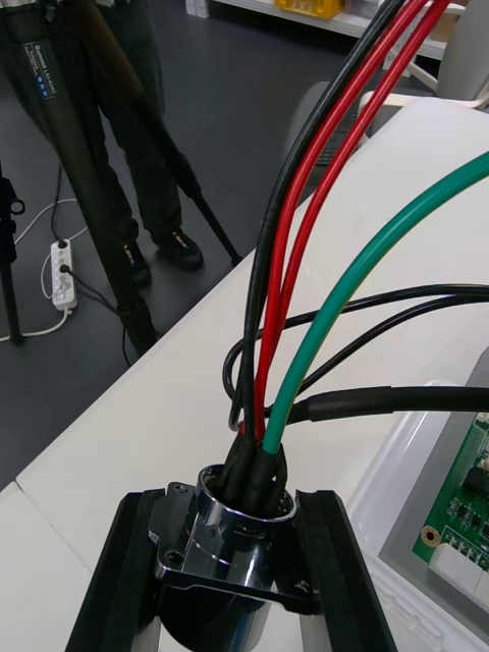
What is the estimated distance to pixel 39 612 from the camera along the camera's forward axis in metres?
0.317

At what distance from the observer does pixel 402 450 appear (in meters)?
0.286

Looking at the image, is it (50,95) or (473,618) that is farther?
(50,95)

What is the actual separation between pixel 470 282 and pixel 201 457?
0.375m

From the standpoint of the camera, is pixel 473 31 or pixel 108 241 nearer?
pixel 108 241

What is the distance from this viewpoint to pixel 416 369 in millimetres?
421

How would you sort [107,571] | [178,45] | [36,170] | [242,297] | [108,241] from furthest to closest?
[178,45] > [36,170] > [108,241] > [242,297] > [107,571]

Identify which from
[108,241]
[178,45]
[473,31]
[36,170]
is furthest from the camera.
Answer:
[178,45]

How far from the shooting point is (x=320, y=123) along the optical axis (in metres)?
0.086

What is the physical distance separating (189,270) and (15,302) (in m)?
0.604

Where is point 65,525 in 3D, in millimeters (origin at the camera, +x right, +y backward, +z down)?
(-156, -353, 180)

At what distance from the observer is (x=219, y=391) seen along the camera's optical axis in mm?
421

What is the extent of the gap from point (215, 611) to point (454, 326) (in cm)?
43.8

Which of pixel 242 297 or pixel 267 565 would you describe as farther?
pixel 242 297

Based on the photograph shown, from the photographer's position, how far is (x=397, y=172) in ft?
1.987

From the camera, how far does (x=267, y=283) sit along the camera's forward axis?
100mm

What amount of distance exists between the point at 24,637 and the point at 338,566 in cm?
35.2

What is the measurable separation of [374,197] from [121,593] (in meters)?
0.596

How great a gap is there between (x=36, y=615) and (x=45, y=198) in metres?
1.857

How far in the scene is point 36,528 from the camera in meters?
0.353

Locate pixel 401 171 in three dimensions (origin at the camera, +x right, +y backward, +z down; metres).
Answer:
(0.245, -0.606, -0.234)

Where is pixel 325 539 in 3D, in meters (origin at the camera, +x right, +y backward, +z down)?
(0.019, -0.089, 0.048)

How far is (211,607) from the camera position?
0.090m
